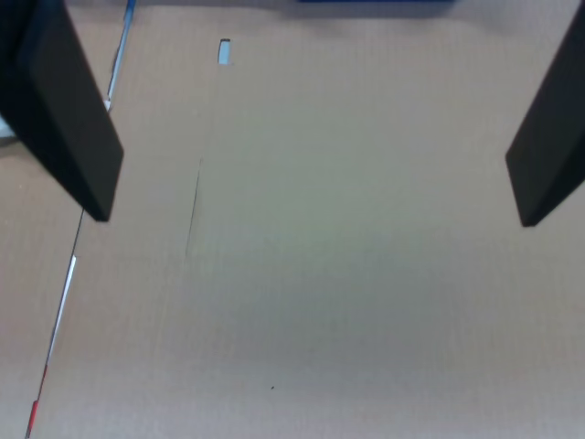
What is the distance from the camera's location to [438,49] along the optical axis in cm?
46.7

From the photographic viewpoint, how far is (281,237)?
380 mm

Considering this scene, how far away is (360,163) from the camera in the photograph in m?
0.411

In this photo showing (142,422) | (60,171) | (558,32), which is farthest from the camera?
(558,32)

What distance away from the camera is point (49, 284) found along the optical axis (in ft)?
1.184

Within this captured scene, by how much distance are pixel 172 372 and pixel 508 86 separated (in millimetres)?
330

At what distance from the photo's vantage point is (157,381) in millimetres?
333

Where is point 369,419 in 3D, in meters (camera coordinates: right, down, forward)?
(0.043, 0.115, 0.325)

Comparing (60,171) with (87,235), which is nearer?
(60,171)

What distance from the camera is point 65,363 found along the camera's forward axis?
0.337 m

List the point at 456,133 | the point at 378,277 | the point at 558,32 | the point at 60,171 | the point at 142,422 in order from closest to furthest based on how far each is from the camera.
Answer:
the point at 60,171 → the point at 142,422 → the point at 378,277 → the point at 456,133 → the point at 558,32

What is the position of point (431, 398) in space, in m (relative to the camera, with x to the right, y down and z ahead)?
(0.080, 0.105, 0.332)

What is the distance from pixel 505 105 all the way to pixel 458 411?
0.238 meters

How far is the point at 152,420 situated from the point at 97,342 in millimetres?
59

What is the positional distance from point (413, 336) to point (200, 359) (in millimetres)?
131

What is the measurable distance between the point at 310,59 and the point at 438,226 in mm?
175

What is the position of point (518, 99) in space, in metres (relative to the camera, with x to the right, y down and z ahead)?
(0.174, -0.093, 0.443)

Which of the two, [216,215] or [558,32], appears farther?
[558,32]

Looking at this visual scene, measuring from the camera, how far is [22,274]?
0.364 meters

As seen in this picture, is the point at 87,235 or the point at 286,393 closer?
the point at 286,393

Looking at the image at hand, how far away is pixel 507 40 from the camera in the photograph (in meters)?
0.474

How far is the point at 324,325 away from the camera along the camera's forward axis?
35.1 cm

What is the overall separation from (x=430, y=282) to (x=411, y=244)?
1.13 inches
